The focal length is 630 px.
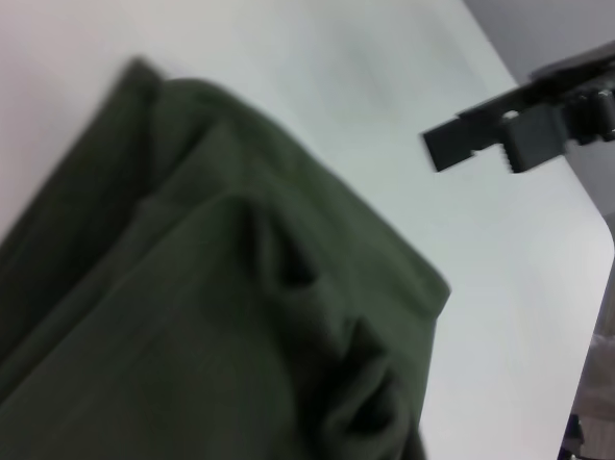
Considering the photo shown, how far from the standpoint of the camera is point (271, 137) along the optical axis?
0.342 metres

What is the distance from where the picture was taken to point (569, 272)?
0.541 metres

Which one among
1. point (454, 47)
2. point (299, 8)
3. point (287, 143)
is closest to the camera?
point (287, 143)

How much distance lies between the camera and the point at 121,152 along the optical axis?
28.6 centimetres

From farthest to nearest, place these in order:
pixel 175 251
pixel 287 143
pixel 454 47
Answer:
pixel 454 47 → pixel 287 143 → pixel 175 251

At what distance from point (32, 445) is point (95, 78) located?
0.538ft

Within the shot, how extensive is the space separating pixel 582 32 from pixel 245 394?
46.9 cm

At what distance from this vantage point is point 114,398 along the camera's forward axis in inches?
9.48

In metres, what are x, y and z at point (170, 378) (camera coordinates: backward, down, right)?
(-0.259, 0.061, -0.056)

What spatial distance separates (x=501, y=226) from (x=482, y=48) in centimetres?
18.4

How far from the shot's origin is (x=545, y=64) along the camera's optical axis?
60.2cm

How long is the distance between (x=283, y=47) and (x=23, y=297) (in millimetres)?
228

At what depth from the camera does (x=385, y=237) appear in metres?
0.391

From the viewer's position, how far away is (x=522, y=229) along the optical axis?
51.2 centimetres

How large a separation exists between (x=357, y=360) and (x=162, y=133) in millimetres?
149

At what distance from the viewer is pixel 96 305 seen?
0.249 meters

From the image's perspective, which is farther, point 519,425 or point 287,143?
point 519,425

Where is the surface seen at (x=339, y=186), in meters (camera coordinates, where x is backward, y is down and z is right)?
(-0.377, -0.026, 0.019)

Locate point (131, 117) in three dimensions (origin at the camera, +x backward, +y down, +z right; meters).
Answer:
(-0.296, -0.053, -0.082)

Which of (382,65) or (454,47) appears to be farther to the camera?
(454,47)

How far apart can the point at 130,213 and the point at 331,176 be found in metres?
0.137

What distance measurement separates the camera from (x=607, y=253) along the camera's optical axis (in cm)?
60.0

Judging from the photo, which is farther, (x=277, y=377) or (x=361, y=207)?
(x=361, y=207)
